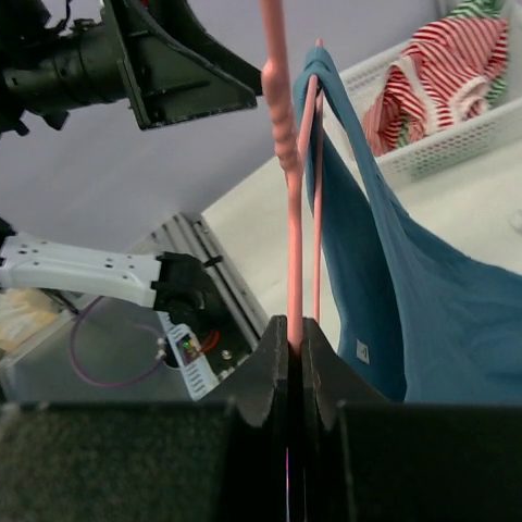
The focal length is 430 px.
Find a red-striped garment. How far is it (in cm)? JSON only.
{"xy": [440, 76], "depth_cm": 64.5}
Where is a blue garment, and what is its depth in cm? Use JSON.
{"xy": [504, 356], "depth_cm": 49.3}
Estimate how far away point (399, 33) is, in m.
0.92
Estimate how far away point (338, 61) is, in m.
0.89
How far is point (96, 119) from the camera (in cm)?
73.1
